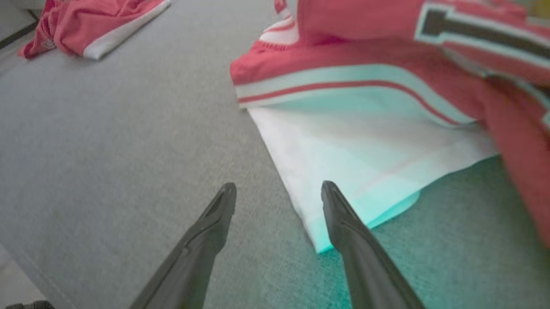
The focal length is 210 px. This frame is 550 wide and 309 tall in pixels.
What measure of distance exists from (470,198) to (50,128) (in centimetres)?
34.6

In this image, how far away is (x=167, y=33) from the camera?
0.257 metres

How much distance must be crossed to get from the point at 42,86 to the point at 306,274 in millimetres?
363

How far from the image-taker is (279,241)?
0.390ft

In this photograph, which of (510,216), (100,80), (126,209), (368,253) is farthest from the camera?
(100,80)

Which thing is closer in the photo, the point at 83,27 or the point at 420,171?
the point at 420,171

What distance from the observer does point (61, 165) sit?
0.177 metres

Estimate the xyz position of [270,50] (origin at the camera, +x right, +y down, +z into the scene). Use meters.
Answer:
(-0.004, -0.090, 0.156)

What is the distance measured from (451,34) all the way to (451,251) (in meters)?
0.102

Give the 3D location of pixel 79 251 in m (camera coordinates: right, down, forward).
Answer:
(-0.136, 0.055, 0.142)

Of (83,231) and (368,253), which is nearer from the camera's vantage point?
(368,253)

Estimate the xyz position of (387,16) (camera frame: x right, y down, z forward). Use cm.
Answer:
(5.5, -7.7, 10.2)

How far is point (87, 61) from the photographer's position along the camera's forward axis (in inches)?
9.90

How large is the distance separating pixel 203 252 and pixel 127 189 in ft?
0.372

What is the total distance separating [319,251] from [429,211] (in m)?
0.063

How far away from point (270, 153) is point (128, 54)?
23.3cm

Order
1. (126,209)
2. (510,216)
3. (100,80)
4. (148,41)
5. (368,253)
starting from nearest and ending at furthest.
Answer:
(368,253)
(510,216)
(126,209)
(100,80)
(148,41)

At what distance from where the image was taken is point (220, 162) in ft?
0.485

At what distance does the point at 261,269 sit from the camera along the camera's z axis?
11.5cm

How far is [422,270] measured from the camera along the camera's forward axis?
0.333ft

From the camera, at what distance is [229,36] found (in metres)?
0.232

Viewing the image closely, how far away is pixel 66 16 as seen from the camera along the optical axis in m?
0.233

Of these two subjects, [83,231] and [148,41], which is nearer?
[83,231]
